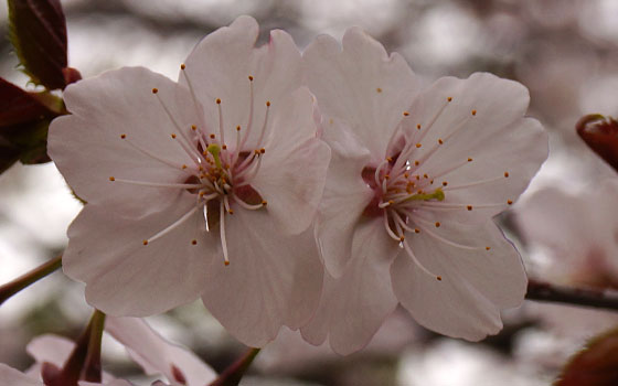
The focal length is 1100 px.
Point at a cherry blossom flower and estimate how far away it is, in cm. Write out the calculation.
Pixel: (199, 184)
Opposite edges: (199, 43), (238, 339)
Apparent span = sqrt((238 - 199)^2 + (339 - 43)^2) = 299 px
Physical span ≈ 3.8 cm
Distance = focal length * physical span / apparent span = 1100 * 3.8 / 299 = 14.0 cm
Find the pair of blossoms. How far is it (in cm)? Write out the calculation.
Pixel: (296, 189)
Opposite edges: (57, 167), (512, 197)
Apparent span = sqrt((512 - 57)^2 + (197 - 167)^2) = 456 px
Physical span ≈ 5.9 cm
Distance = focal length * physical span / apparent span = 1100 * 5.9 / 456 = 14.2 cm
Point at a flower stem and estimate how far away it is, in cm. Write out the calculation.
Pixel: (94, 349)
Opposite edges: (91, 381), (98, 310)
Apparent span = sqrt((98 - 91)^2 + (381 - 310)^2) = 71 px
Physical span ≈ 1.0 cm
Distance = focal length * physical span / apparent span = 1100 * 1.0 / 71 = 15.5 cm
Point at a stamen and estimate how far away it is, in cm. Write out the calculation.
Pixel: (158, 183)
Opposite edges: (109, 180), (201, 186)
Apparent span = sqrt((201 - 109)^2 + (186 - 180)^2) = 92 px
Physical span ≈ 1.2 cm
Distance = focal length * physical span / apparent span = 1100 * 1.2 / 92 = 14.3 cm
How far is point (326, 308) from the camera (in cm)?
14.1
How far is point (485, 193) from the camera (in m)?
0.149
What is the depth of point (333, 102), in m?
0.143
